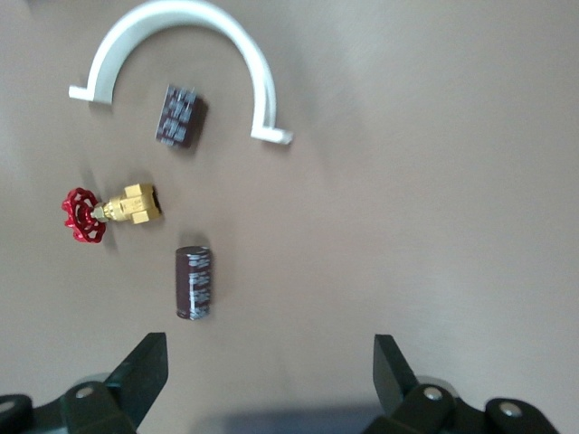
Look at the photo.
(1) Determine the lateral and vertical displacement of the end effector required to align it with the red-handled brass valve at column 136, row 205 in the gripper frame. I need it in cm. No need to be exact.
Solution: 13 centimeters left, then 6 centimeters up
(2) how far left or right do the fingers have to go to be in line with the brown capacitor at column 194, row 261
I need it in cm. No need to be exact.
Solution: 8 centimeters left
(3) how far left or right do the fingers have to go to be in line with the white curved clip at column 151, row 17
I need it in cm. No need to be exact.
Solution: 11 centimeters left
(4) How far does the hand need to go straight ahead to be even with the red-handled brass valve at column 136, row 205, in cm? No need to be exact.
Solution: 15 centimeters
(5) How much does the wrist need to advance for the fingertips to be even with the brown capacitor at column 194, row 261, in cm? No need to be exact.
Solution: 14 centimeters
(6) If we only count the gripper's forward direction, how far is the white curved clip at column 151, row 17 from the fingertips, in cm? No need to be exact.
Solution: 14 centimeters
